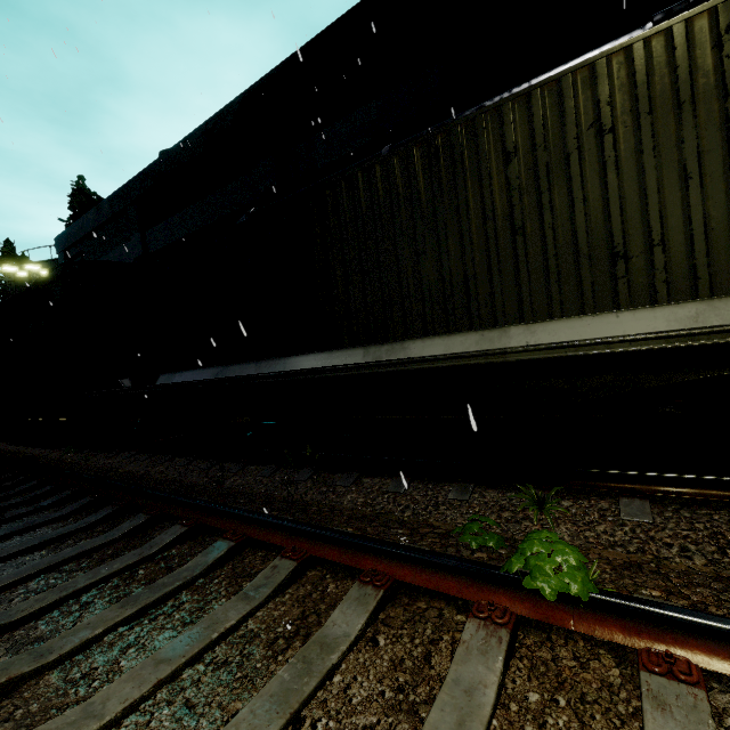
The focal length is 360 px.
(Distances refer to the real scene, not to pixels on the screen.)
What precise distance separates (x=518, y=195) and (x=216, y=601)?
4569mm

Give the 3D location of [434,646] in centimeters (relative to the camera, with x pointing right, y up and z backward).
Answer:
(38, -156, -202)

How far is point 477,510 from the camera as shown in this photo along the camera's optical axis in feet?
12.1

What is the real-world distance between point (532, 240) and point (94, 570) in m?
5.16

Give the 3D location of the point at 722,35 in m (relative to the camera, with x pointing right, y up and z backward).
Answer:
(2.88, 2.65, -2.94)

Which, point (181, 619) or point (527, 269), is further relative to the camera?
point (527, 269)

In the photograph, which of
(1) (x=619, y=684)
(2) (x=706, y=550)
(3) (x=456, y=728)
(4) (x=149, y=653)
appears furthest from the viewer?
(2) (x=706, y=550)

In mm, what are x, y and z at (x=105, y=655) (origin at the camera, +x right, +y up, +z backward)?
(-1575, -1761, -2215)

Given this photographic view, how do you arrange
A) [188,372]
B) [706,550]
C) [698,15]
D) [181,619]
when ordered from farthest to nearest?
[188,372] > [698,15] > [706,550] > [181,619]

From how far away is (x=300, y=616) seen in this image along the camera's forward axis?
93.6 inches

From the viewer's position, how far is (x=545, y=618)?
6.40ft

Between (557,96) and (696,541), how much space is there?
13.5ft

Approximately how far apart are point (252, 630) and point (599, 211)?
4.48m

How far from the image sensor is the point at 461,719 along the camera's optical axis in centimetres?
155

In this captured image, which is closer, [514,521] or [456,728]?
[456,728]

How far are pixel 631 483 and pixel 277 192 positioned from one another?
39.6ft

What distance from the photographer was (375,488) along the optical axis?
14.9ft

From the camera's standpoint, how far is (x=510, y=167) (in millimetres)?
3873

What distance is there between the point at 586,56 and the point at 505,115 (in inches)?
160

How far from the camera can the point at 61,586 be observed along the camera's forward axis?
2936 millimetres

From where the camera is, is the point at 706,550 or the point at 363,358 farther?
the point at 363,358

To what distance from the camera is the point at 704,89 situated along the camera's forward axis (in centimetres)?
304

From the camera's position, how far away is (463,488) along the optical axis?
4.05 m
